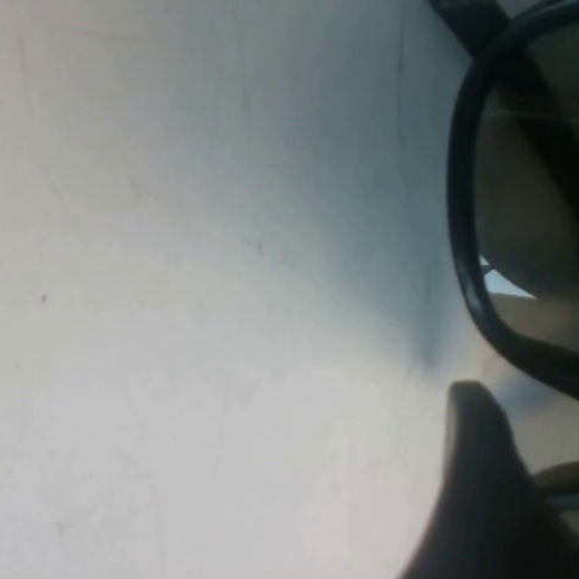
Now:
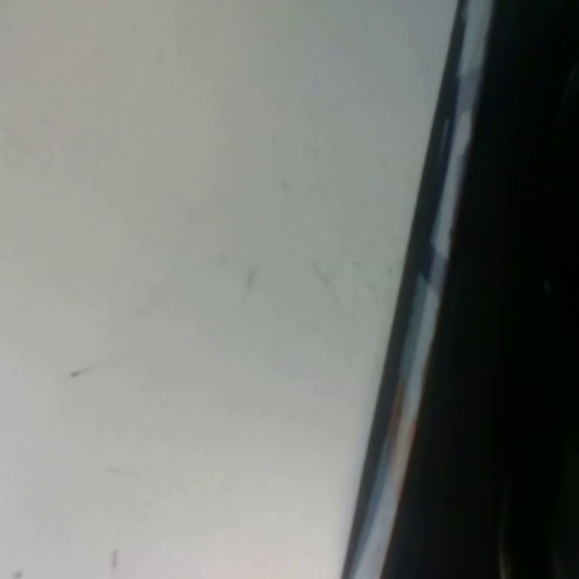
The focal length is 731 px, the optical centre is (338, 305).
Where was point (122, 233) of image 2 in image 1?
out of view
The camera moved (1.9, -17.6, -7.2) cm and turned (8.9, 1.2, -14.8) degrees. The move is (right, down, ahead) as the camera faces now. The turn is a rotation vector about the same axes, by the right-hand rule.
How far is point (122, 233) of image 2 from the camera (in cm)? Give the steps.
In image 1: out of view, so can't triangulate
Depth by eye ≈ 16.5 cm
